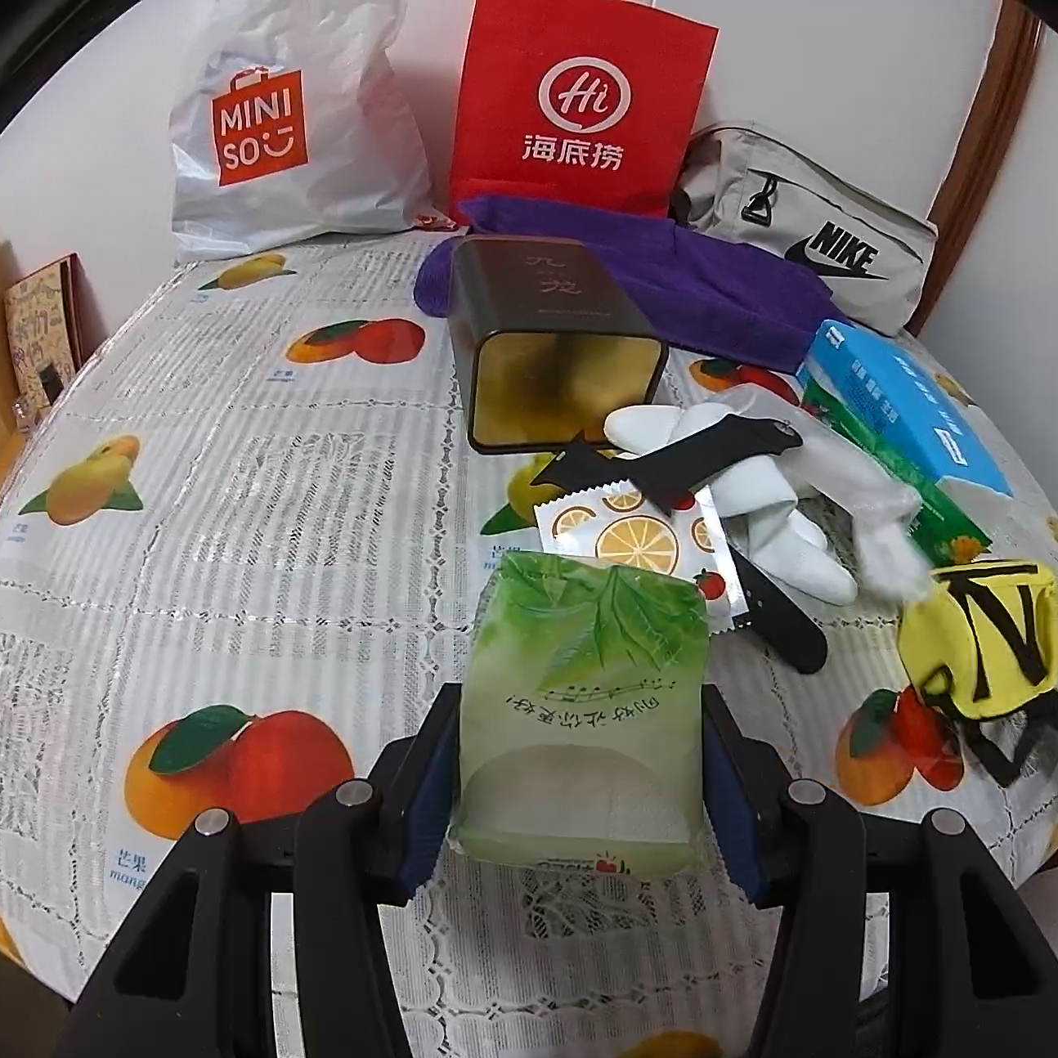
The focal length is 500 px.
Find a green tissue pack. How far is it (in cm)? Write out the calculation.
Location: (583, 719)
Edge pixels: (460, 704), (701, 724)
Size in the image = √((701 − 460)² + (724 − 704)²) = 242 px
Real size ≈ 5.1 cm
Distance from the camera = focal length × real size / size in the image = 500 × 5.1 / 242 = 10.5 cm
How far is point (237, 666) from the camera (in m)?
0.136
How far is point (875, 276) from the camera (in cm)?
43.8
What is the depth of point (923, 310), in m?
0.616
